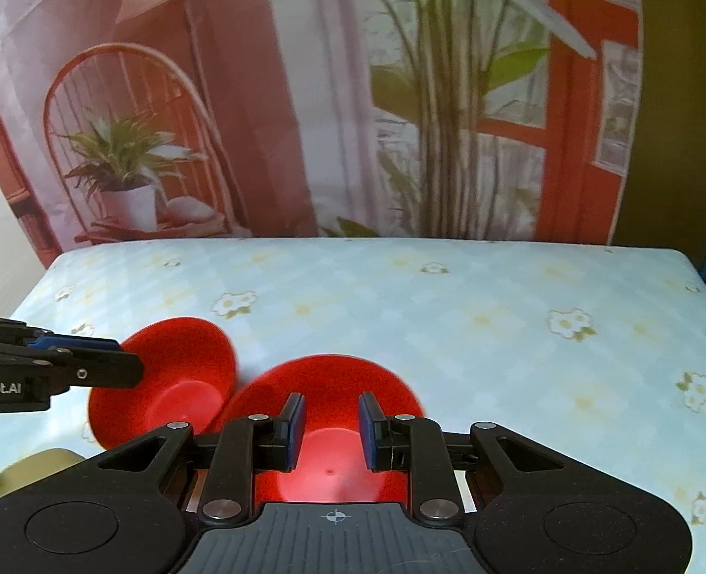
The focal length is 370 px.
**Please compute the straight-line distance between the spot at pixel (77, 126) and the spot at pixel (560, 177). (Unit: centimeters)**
71.4 cm

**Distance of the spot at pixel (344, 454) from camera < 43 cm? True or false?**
true

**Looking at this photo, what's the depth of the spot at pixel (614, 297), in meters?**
0.295 m

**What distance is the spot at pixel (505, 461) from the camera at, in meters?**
0.068 m

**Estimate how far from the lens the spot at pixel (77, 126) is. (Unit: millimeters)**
449 mm

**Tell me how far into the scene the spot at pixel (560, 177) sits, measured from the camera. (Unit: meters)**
0.360 m

